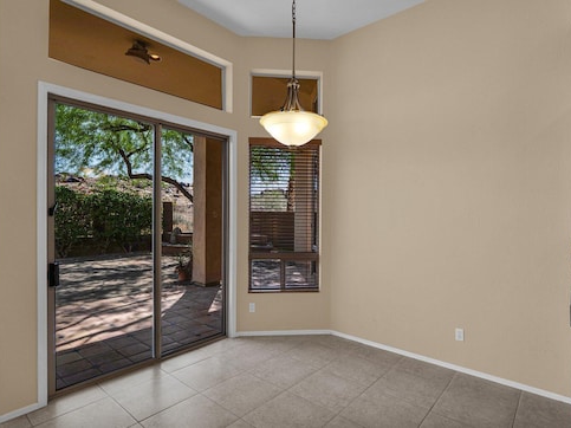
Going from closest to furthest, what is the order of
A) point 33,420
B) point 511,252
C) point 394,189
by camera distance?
point 33,420
point 511,252
point 394,189

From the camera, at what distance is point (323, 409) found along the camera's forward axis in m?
2.58

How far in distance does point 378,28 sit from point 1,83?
11.7 feet

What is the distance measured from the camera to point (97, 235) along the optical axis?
9.98 feet

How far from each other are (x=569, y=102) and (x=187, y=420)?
3887 mm

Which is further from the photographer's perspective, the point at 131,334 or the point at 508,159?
the point at 131,334

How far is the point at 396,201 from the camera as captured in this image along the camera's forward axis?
3605 mm

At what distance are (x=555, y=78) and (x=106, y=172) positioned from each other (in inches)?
156

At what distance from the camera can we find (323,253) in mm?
4159

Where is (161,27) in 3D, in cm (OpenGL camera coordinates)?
(-123, 185, -332)

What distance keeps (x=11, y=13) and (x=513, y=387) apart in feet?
16.4

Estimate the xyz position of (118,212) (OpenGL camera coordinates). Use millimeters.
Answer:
(-1579, 17, -3176)

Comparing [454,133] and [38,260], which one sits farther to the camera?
[454,133]

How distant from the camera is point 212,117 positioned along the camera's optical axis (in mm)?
3801

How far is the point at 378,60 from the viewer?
3.75 meters

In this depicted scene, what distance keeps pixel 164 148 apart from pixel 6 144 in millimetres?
1318

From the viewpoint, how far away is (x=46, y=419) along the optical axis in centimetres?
245

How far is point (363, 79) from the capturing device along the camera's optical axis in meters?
3.87

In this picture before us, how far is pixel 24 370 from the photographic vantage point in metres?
2.53

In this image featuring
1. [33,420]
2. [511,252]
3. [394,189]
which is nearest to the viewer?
[33,420]

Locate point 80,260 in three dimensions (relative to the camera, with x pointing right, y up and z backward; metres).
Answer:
(-1.78, -0.41, -2.93)

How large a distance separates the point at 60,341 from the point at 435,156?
3959 mm

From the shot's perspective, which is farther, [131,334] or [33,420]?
[131,334]
